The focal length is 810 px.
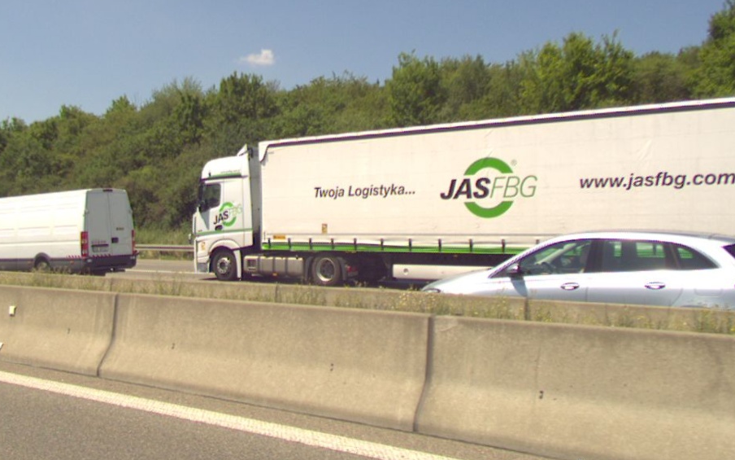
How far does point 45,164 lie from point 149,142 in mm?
10903

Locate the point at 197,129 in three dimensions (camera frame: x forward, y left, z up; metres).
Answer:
(58.10, 12.37, 7.11)

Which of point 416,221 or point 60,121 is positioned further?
point 60,121

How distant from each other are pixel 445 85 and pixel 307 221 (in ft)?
103

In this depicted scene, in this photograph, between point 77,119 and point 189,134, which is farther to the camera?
point 77,119

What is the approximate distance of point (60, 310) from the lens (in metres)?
8.32

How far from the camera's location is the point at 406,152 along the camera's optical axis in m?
20.3

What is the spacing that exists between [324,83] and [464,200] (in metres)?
40.2

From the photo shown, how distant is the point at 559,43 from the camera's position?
45.4 metres

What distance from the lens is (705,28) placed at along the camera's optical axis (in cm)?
4119

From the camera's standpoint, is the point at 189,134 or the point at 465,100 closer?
the point at 465,100

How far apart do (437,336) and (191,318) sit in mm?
2466

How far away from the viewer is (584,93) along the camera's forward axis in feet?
147

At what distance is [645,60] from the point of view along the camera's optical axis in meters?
44.3

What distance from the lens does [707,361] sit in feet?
16.9

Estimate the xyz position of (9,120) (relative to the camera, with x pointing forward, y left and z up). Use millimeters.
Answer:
(72454, 33851, 10111)

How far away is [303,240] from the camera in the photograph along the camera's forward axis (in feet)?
72.1

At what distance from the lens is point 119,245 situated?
70.9 ft

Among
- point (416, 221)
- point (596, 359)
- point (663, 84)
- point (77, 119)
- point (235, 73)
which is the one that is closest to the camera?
point (596, 359)

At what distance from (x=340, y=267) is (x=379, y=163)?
2.87 metres

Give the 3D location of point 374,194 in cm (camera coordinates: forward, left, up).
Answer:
(2069, -12, 87)

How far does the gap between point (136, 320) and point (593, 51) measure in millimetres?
39870

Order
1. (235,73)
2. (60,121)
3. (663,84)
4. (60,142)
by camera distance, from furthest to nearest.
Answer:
(60,121) > (60,142) > (235,73) > (663,84)
